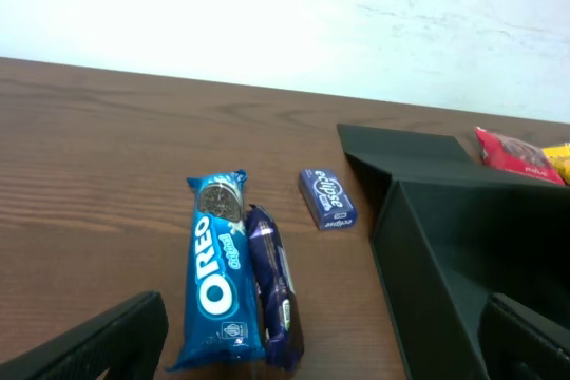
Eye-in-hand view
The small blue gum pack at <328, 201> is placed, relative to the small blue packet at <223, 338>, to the right in this shot.
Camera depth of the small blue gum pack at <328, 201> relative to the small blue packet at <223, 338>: farther.
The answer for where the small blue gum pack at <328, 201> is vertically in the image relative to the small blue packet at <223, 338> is up.
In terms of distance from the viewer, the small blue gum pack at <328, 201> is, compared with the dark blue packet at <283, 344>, farther.
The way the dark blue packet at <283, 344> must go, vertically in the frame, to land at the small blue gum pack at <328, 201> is up.
